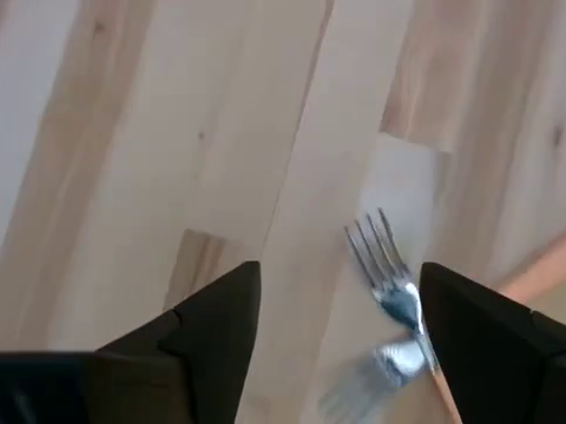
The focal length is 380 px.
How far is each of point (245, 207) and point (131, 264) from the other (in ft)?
0.223

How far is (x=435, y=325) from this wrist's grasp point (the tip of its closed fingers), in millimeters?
28

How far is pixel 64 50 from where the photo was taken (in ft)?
0.699

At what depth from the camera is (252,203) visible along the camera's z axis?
0.208 m

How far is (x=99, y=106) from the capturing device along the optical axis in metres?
0.211

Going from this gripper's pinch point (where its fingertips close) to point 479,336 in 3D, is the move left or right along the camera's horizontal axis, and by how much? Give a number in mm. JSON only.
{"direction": "right", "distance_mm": 22}

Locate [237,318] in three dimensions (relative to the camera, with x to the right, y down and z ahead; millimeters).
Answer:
(-10, 23, 82)

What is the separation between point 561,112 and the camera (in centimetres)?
21.0

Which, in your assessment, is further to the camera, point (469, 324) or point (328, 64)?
point (328, 64)

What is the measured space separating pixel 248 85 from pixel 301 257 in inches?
3.90

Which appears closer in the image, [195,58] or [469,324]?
[469,324]

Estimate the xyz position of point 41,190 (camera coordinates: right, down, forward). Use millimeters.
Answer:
(-128, -12, 209)

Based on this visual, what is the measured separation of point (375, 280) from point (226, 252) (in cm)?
8.2

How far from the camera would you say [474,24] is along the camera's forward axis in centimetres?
21.3

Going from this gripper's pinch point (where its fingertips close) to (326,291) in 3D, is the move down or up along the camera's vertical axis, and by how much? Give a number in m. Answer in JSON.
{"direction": "down", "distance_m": 0.024}

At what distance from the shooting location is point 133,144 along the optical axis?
0.210 metres

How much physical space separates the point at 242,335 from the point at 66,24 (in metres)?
0.212

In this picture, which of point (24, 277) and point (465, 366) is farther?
point (24, 277)

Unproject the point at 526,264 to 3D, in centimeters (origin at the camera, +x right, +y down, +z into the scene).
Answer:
(13.8, 3.0, 20.6)

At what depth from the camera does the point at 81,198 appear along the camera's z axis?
20.9 cm

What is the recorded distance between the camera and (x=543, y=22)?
0.697 feet

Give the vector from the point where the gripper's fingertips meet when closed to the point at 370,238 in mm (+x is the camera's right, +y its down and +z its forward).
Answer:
(31, -5, 99)

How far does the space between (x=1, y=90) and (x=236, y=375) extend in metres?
0.216

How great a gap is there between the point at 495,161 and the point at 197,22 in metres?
0.185

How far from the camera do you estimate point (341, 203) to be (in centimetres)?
20.8
